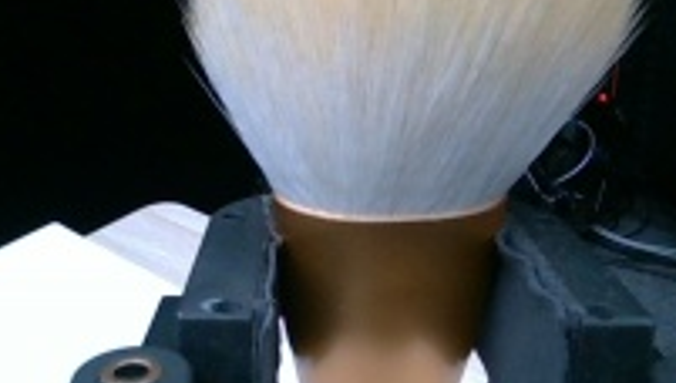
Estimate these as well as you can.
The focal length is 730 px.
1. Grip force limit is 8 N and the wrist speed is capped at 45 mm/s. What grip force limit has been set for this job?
8 N
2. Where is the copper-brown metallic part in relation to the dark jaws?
It is between the two dark jaws.
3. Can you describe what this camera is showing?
A brush with pale, fanned-out bristles and a shiny copper-brown base is held between two dark gripper jaws. White, paper-like material lies at the left, and some cables and a small red light show at the right. The background is mostly black.
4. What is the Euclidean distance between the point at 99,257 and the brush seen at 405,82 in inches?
18.5 inches
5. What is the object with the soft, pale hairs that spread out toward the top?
It is a brush, much like a makeup brush.
